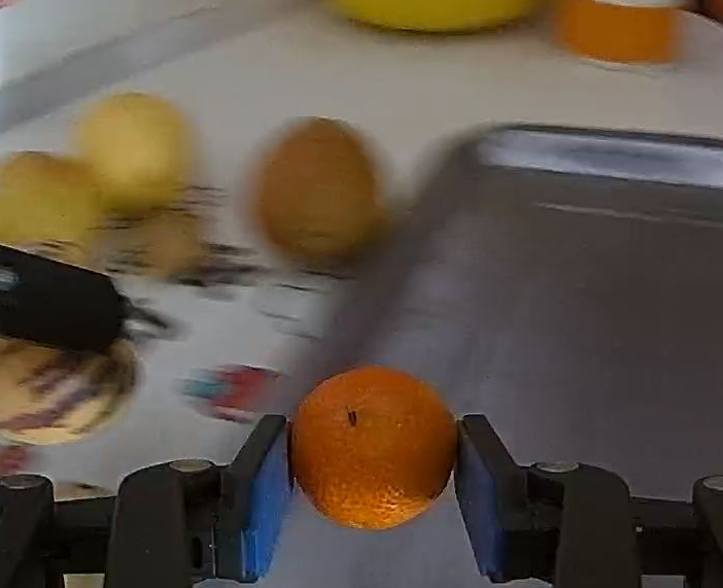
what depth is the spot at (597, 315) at About 266 millimetres.
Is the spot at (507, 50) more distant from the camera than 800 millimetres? no
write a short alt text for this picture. gripper holding an orange by a metal tray
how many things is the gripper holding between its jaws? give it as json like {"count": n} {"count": 1}
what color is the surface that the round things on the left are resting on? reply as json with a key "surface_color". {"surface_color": "white"}
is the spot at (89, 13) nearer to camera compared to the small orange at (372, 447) no
